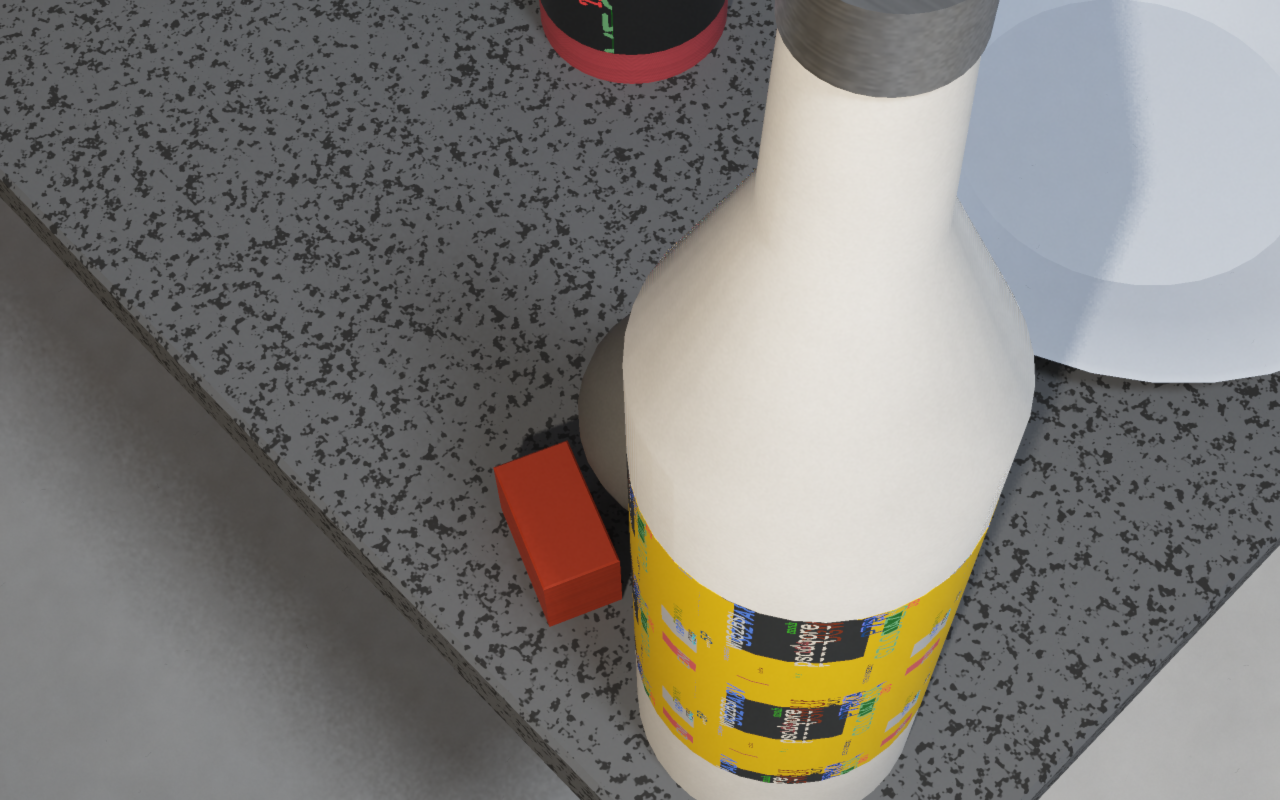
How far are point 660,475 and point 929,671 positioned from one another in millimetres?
122

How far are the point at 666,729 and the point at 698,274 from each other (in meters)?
0.18

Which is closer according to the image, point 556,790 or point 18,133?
point 18,133

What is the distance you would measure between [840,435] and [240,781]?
0.96 m

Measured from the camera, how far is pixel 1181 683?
120.5 centimetres

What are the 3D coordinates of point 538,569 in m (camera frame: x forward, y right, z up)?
(0.487, -0.027, -0.045)

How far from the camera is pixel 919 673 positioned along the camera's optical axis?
1.340 ft

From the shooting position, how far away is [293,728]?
1199 millimetres

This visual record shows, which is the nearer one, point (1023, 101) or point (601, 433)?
point (601, 433)

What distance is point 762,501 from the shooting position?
1.033 ft

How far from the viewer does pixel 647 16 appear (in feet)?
1.87

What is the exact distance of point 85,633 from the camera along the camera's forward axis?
1233 millimetres

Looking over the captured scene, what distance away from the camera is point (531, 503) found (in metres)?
0.50

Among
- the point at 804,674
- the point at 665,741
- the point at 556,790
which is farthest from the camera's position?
the point at 556,790

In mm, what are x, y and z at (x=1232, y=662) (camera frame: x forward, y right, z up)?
(1212, 395, -175)

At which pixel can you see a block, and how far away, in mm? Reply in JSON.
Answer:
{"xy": [559, 533], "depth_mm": 492}

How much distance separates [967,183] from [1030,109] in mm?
37

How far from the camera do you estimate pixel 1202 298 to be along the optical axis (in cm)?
54.8
